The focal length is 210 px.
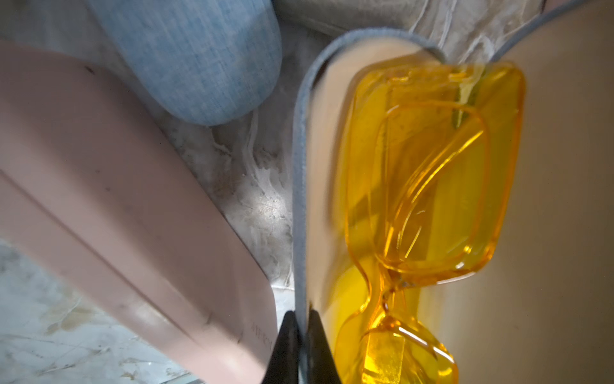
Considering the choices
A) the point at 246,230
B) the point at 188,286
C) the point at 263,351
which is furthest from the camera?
the point at 246,230

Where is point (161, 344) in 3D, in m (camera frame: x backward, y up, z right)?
(-0.085, -0.054, -0.056)

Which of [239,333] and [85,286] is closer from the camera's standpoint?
[85,286]

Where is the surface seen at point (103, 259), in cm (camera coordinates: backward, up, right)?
(-6.9, -1.8, -6.4)

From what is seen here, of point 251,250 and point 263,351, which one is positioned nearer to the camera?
point 263,351

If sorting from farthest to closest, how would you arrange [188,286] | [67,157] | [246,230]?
[246,230], [188,286], [67,157]

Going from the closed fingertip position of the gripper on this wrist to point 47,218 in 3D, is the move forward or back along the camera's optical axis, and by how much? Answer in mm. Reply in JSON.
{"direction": "back", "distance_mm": 33}

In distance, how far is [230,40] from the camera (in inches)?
3.11

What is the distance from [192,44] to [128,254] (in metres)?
0.071

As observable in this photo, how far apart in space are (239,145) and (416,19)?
11.5 centimetres

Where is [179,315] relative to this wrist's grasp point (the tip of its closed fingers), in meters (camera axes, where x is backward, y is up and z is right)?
(0.013, 0.009, -0.047)

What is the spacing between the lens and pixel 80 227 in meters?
0.065

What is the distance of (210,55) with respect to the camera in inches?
3.10

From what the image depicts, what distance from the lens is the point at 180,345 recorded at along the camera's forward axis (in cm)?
8.7

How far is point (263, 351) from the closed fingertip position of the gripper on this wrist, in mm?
35

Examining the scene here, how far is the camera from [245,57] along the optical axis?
8.3cm

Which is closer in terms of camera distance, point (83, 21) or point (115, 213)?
point (115, 213)

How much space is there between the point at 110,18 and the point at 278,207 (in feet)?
0.354

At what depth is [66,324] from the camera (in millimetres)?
162

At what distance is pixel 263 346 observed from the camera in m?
0.114

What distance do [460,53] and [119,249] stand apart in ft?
0.604

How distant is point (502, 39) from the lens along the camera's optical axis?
0.405 ft

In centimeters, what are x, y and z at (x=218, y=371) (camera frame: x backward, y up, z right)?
(-9.5, -7.2, -3.7)

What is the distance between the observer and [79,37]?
0.098 metres

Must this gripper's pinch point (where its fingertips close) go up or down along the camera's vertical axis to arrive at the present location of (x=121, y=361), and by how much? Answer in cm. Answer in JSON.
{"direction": "down", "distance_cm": 8.2}

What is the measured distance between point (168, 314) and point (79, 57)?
119 millimetres

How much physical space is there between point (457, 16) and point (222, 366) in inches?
7.94
